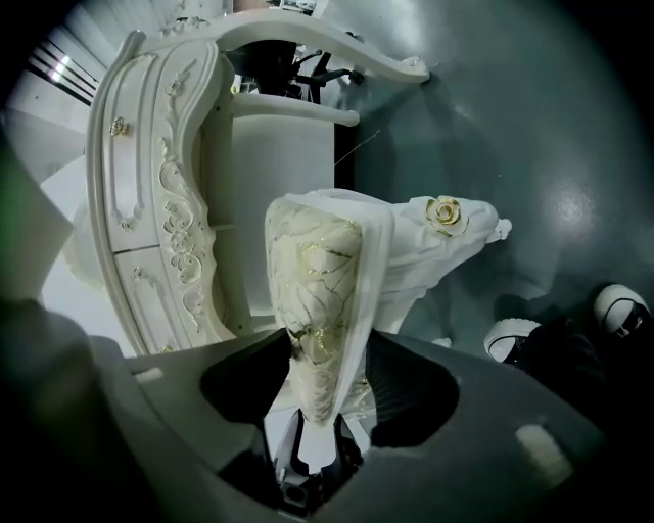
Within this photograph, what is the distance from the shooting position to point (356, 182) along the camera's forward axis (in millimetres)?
705

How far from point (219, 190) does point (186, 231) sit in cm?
32.6

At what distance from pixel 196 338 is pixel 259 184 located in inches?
22.25

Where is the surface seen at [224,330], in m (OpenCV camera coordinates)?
(-0.205, 0.145, 0.259)

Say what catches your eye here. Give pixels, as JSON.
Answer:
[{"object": "stool", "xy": [317, 266]}, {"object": "rose carving", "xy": [447, 210]}, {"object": "white shoe", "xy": [621, 305]}]

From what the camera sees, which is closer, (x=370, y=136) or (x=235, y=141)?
(x=235, y=141)

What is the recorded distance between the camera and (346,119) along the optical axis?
558 millimetres

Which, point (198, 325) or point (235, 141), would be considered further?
point (235, 141)

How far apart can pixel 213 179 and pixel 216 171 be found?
0.093 feet

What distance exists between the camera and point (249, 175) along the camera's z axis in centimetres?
53.6

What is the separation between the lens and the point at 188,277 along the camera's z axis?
0.662 feet

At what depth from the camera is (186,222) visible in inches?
7.14

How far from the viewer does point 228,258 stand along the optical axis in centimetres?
49.1

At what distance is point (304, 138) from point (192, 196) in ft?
1.95

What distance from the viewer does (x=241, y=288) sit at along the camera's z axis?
0.55 metres

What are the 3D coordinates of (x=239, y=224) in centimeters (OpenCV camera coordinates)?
(-35.4, -13.6, 57.0)

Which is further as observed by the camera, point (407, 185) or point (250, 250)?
point (250, 250)

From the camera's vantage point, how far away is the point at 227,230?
18.40 inches
